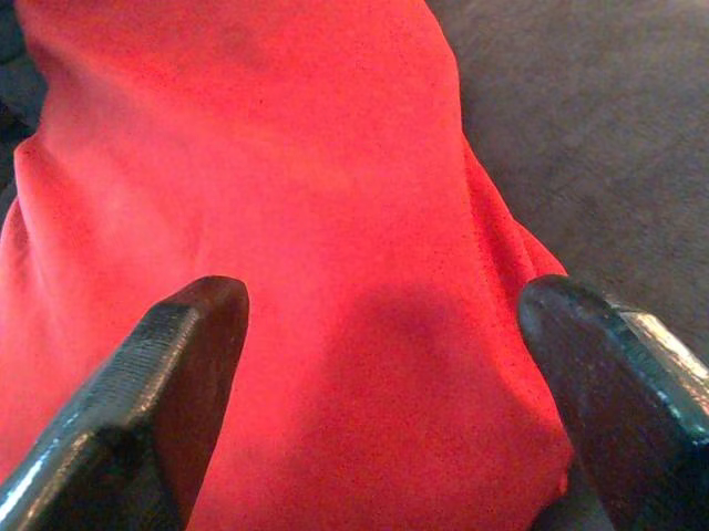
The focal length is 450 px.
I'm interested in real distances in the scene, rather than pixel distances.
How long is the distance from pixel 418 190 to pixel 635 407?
0.446 feet

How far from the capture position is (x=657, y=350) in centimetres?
6.4

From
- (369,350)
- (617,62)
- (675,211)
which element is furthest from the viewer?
(617,62)

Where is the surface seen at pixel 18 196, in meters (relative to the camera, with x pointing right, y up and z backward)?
(-0.238, 0.048, -0.314)

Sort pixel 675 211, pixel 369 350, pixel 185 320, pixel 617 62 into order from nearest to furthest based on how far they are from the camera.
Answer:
pixel 185 320
pixel 369 350
pixel 675 211
pixel 617 62

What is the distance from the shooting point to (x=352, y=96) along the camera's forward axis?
0.245 meters

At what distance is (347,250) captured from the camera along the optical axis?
0.573 feet

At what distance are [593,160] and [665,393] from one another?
187 millimetres

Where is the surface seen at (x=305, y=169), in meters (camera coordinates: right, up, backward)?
(-0.025, 0.045, -0.213)

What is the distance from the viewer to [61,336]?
23.0 centimetres

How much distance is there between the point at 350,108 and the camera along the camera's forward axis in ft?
0.780

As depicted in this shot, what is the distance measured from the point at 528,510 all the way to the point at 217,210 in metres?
0.177

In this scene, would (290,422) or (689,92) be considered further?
(689,92)

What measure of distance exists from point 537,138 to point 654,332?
0.196 metres

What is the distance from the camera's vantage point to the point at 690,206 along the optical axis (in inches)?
7.34

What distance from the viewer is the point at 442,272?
0.163m

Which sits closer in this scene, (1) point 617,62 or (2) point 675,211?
(2) point 675,211

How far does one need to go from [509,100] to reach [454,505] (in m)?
0.219

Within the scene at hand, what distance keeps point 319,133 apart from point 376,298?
10.7 cm

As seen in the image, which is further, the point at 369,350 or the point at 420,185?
the point at 420,185

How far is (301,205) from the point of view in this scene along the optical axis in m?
0.198

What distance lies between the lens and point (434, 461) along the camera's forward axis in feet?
0.474

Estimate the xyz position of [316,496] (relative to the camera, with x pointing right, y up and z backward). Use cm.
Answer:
(-1.5, -7.9, -15.4)
